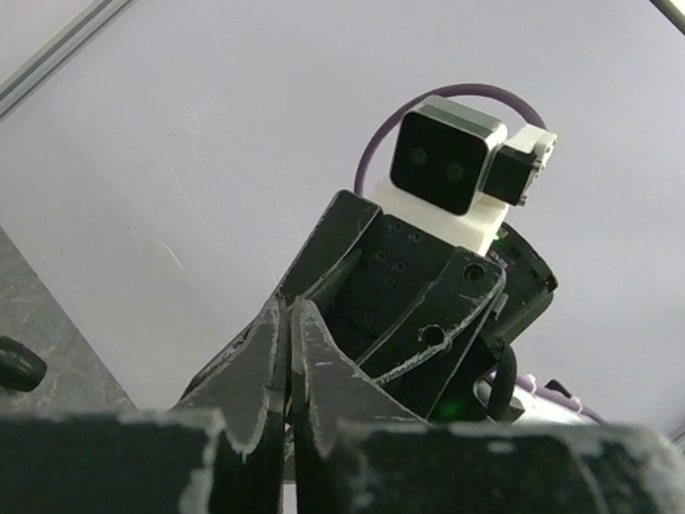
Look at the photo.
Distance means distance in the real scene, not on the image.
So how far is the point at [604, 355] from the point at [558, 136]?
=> 31.1 cm.
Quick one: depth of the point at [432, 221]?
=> 26.4 cm.
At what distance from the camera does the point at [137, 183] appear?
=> 83.5 cm.
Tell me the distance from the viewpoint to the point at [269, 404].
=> 8.3 cm.
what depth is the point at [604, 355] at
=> 81.1 cm.
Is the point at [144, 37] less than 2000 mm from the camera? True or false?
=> True.
